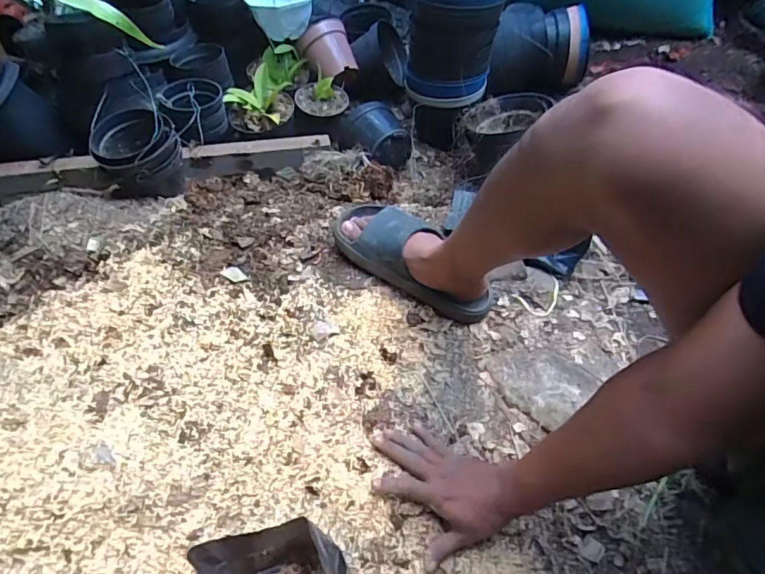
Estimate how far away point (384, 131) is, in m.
1.042
